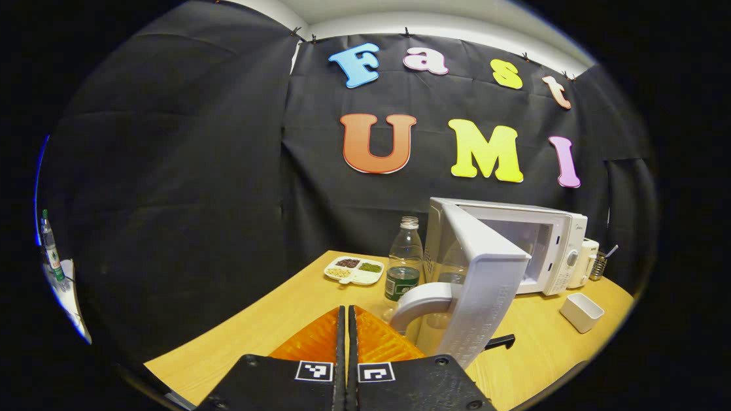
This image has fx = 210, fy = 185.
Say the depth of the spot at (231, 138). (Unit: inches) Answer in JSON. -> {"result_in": 23.1}
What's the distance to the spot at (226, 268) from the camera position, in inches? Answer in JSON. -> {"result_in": 23.4}
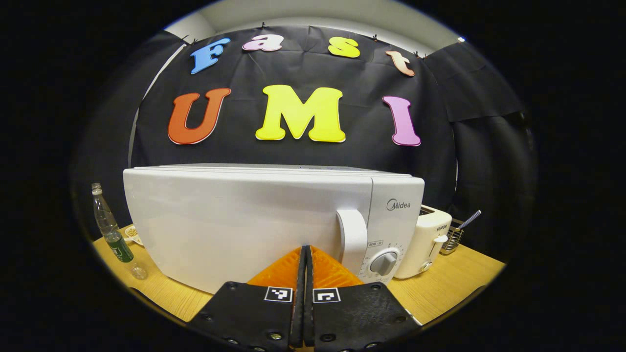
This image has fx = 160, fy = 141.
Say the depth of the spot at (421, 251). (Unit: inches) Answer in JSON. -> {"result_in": 7.9}
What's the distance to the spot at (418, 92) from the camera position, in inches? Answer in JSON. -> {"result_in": 22.8}
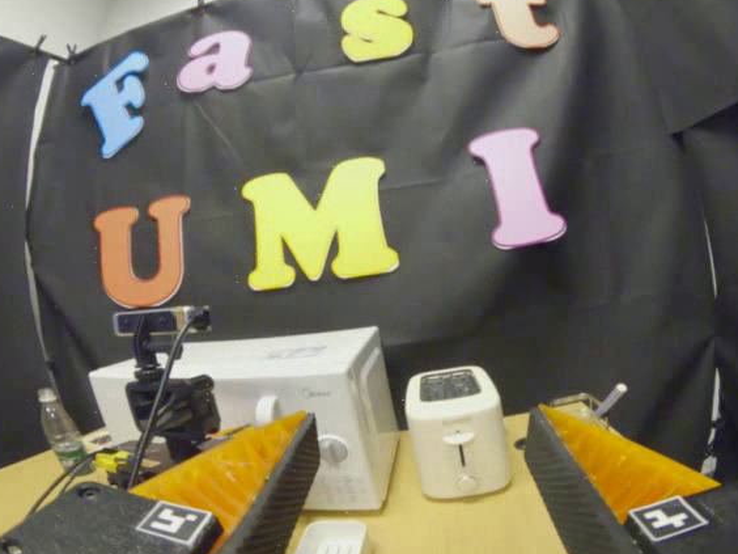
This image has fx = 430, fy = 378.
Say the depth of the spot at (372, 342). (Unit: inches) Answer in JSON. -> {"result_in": 26.8}
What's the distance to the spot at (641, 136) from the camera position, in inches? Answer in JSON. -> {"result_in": 30.2}
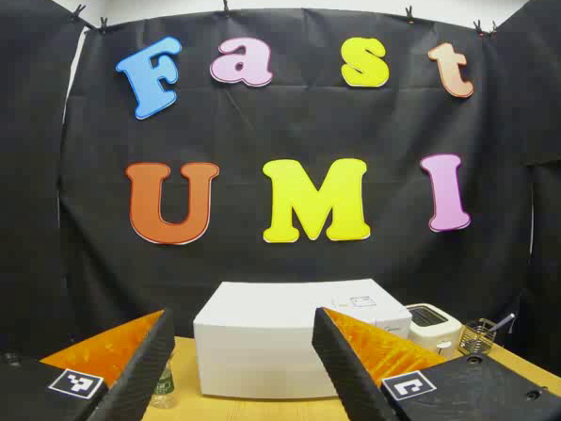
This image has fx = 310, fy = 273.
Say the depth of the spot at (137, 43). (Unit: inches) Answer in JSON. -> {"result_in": 35.2}
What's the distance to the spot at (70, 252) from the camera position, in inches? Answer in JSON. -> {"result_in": 32.2}
